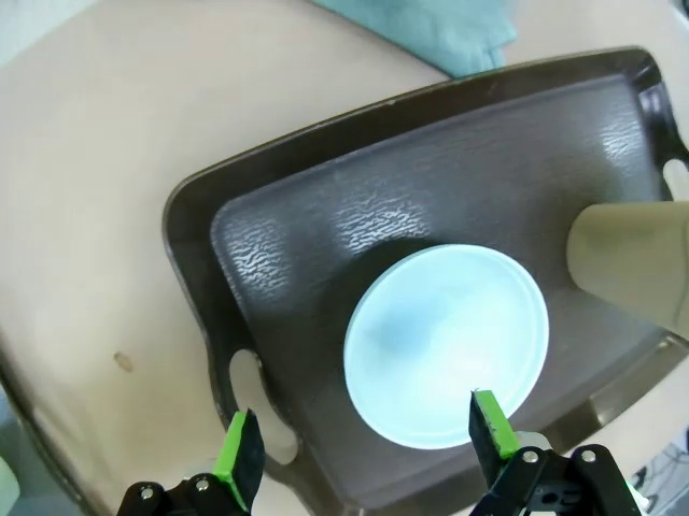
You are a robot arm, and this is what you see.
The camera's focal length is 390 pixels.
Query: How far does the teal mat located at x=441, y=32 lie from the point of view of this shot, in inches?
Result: About 8.4 inches.
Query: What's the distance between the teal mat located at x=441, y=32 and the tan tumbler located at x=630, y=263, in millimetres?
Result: Best guess: 187 millimetres.
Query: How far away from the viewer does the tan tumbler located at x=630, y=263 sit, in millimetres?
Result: It's about 191 millimetres away.
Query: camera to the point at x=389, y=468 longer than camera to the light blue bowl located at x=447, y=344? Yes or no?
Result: Yes.
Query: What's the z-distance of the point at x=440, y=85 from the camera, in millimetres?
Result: The point at x=440, y=85 sits about 213 millimetres away.
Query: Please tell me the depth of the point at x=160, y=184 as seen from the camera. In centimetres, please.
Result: Somewhere near 20.5 centimetres.
